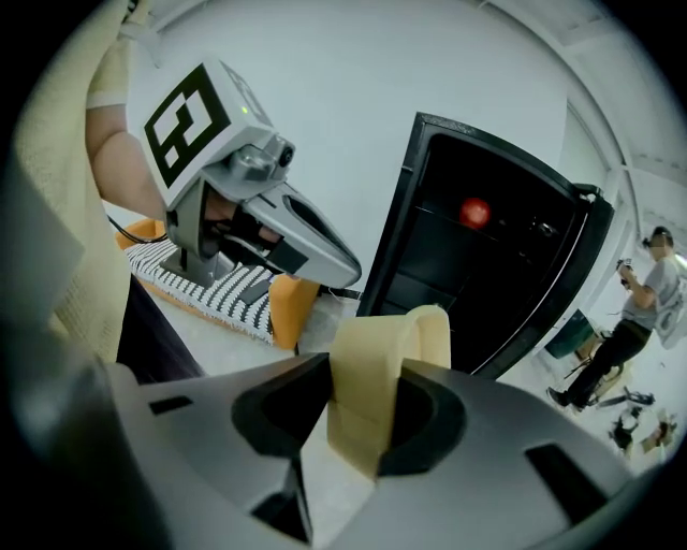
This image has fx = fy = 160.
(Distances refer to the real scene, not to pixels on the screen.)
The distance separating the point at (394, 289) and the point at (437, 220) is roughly 32.6 cm.
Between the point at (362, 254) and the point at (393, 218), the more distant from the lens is the point at (362, 254).
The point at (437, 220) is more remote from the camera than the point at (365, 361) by 42.6 cm.
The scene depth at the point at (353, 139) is 74.9 cm.
